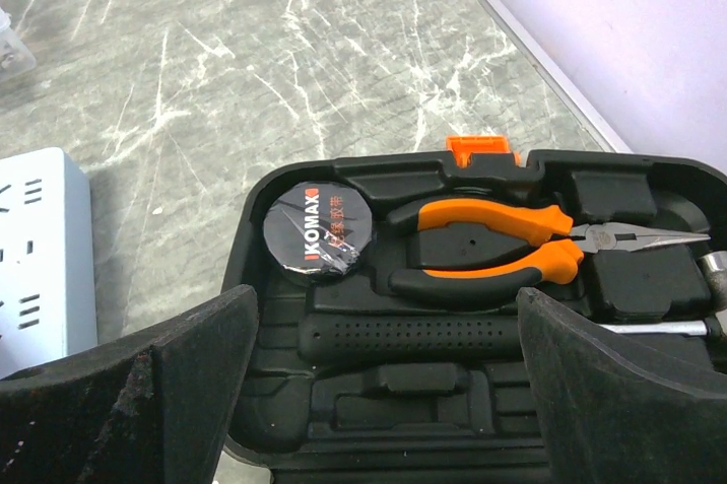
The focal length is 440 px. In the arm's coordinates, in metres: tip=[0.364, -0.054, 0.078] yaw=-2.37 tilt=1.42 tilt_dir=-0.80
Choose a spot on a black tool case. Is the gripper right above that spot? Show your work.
Black tool case: pixel (402, 410)
Spot straight below the gripper: (392, 343)
Offset right in the picture ≈ 0.004 m
Offset up in the picture ≈ -0.028 m
Picture right, in the arm's axes = (cos(yaw), sin(yaw)) = (cos(-2.37), sin(-2.37)) = (-0.717, -0.697)
Picture up, in the arm's axes = (-sin(yaw), cos(yaw)) = (0.697, -0.717)
Move = offset right × picture right + offset up × picture up = 0.004 × (-0.717, -0.697) + (-0.028) × (0.697, -0.717) = (-0.022, 0.017) m
Target = tip + move = (0.364, -0.054) + (-0.022, 0.017) = (0.342, -0.037) m
Length of the move = √((-0.022)² + 0.017²) = 0.028 m
Lined up (within 0.02 m)? 0.028 ≥ 0.02, so no
